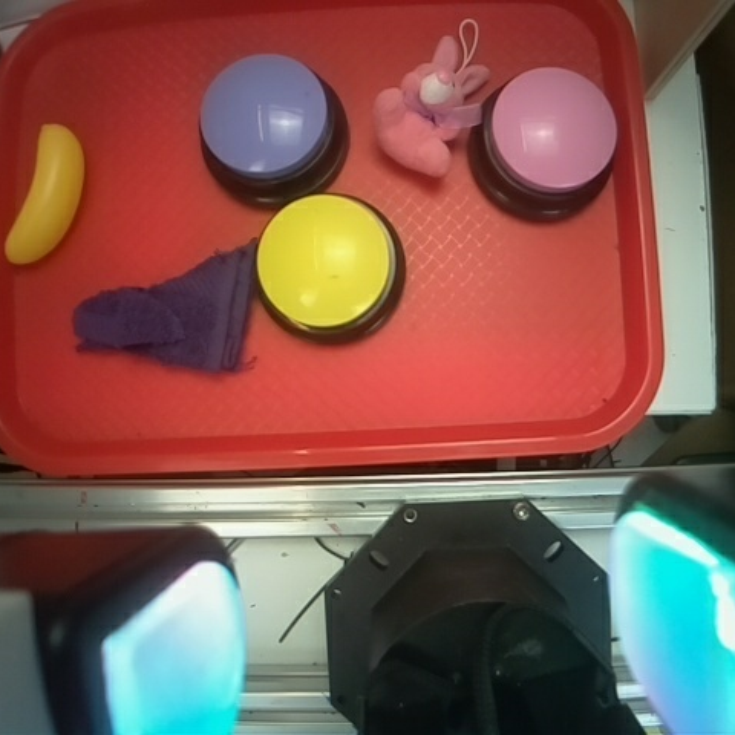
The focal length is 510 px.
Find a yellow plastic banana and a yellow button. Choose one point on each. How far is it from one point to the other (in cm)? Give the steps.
Yellow plastic banana: pixel (45, 192), depth ≈ 27.2 cm
Yellow button: pixel (328, 262), depth ≈ 25.9 cm
Offset in the image plane ≈ 17.5 cm
Depth offset = 27.2 - 25.9 = 1.3 cm
Straight-line distance = √(offset in the image plane² + depth offset²) = √(17.5² + 1.3²) = 17.5 cm
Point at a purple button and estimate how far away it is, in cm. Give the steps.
Position in the image: (268, 111)
Opposite edges: (202, 136), (328, 102)
Size in the image = √((328 - 202)² + (136 - 102)²) = 131 px
True size ≈ 6.9 cm
Distance = focal length · true size / size in the image = 510 · 6.9 / 131 = 26.9 cm
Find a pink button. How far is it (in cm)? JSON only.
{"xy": [552, 127], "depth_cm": 26.6}
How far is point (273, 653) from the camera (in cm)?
28.1
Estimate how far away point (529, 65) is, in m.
0.303
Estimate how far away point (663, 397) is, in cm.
29.6
